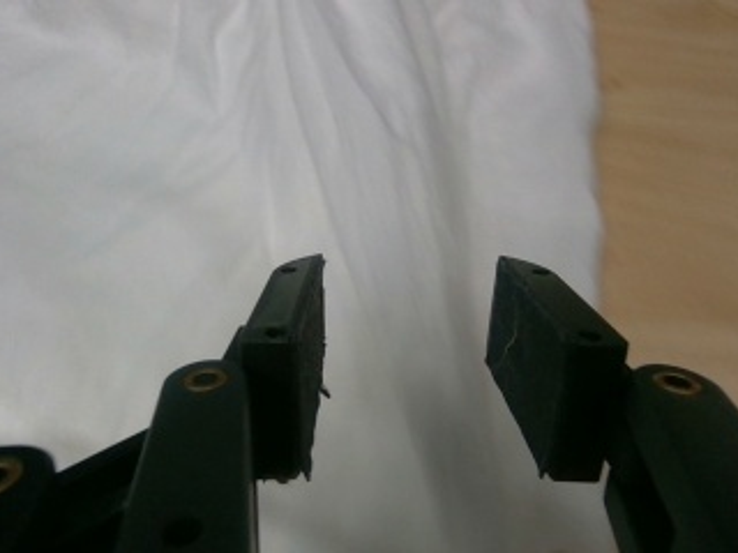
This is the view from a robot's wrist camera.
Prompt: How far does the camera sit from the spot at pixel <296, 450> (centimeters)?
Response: 7.7

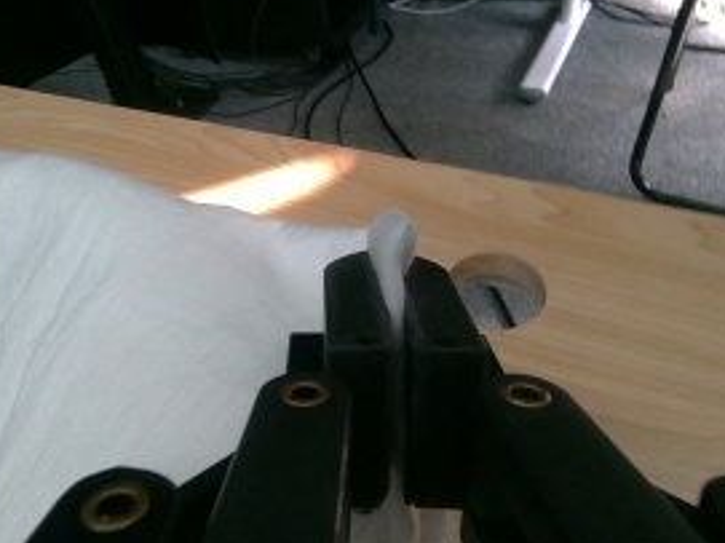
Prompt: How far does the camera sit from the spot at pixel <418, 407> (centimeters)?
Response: 7.8

